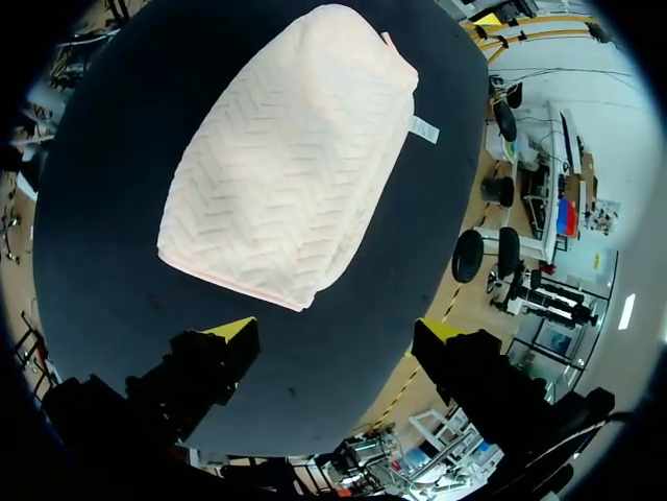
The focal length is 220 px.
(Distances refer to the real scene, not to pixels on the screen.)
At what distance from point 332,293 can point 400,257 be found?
0.113 metres

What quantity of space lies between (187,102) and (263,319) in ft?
0.876

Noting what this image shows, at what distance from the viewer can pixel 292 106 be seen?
17.5cm

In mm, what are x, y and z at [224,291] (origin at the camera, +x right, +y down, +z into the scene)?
(-126, 47, 216)

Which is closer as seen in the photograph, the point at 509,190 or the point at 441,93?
the point at 441,93

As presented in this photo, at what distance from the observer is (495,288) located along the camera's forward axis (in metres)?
1.968

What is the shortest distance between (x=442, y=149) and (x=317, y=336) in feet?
1.135

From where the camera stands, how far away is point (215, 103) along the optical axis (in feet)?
0.528

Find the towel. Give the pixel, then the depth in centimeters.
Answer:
[287, 157], 18.9 centimeters

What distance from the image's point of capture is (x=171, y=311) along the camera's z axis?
190mm

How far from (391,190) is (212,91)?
25.6 centimetres

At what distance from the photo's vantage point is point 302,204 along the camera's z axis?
208 mm

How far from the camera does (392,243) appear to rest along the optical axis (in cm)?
29.9

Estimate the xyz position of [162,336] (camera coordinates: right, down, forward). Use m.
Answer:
(-0.216, 0.107, 0.187)

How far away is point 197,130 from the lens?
6.42 inches

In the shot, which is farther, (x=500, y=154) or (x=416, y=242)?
(x=500, y=154)

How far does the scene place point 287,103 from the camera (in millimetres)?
172

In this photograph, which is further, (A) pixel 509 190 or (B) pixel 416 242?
(A) pixel 509 190
